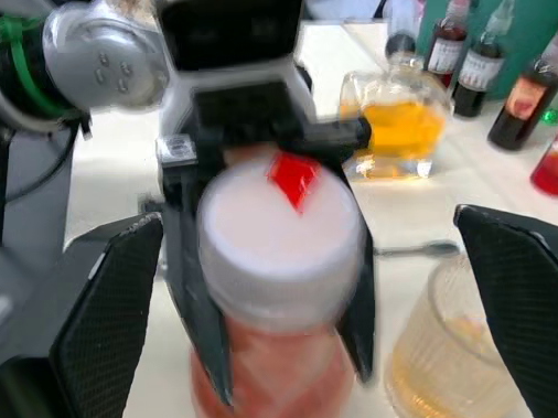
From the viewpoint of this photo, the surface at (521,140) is 460 mm away.
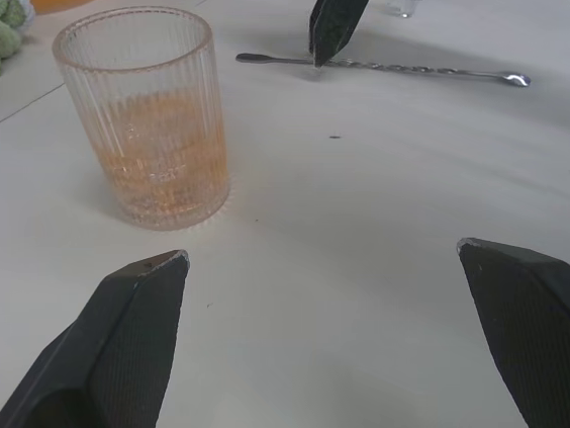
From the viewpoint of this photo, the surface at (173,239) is 213 mm away.
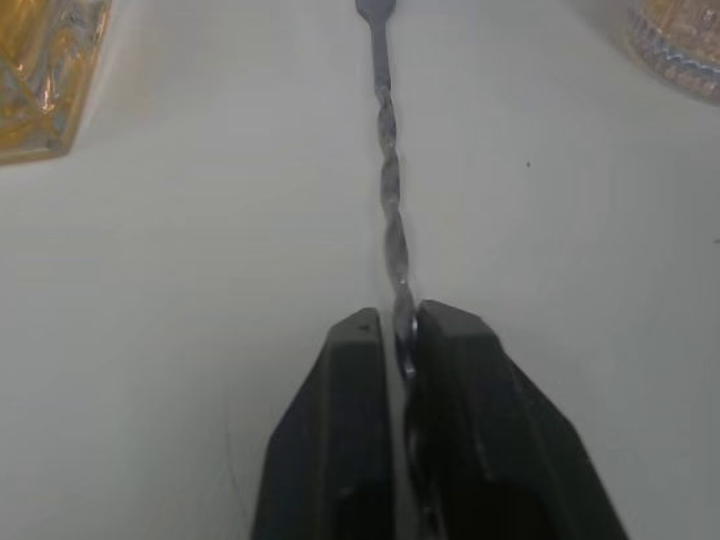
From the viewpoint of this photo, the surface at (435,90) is 143 mm away.
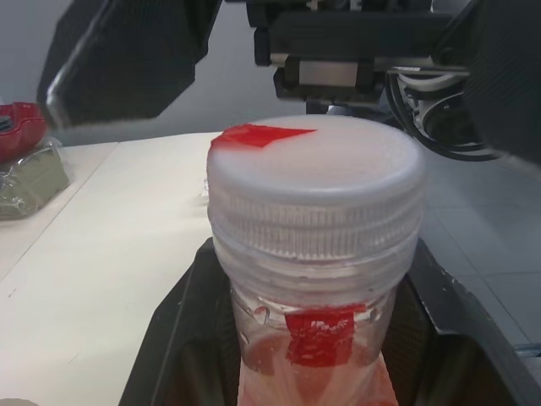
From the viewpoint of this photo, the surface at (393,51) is 95 mm away.
